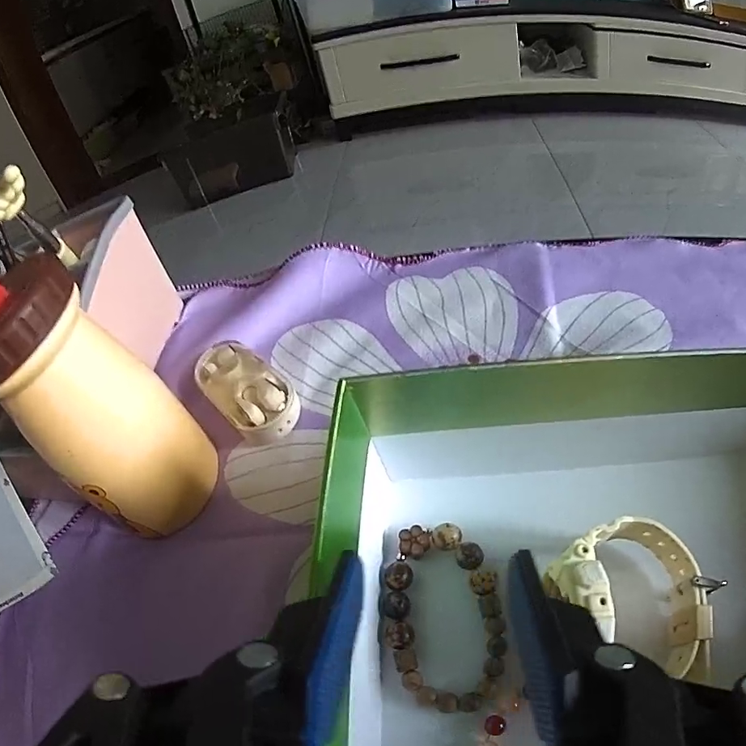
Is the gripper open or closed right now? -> The gripper is open, with a gap between its two fingers.
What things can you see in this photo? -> Bead bracelet, cream watch, green box, yellow bottle, small clear-topped case, purple cloth, potted plant, white cabinet
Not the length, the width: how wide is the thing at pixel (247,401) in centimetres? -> It's about 3.7 centimetres across.
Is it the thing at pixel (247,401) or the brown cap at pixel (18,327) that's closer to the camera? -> It's the brown cap.
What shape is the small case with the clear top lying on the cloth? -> It is an elongated oval with rounded ends.
